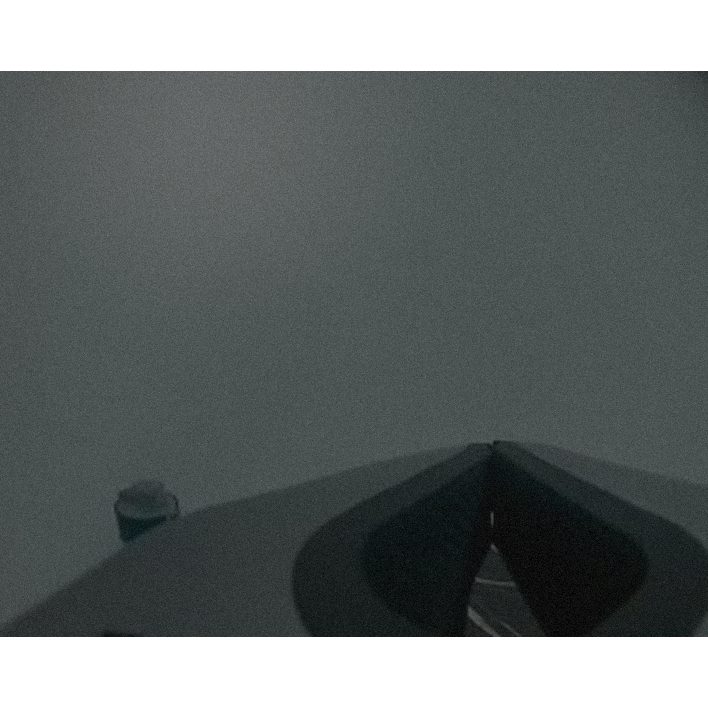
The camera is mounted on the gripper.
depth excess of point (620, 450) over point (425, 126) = 142 millimeters
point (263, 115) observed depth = 710 millimeters
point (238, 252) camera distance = 735 millimeters
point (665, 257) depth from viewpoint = 858 millimeters
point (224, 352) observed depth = 749 millimeters
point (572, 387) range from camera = 845 millimeters
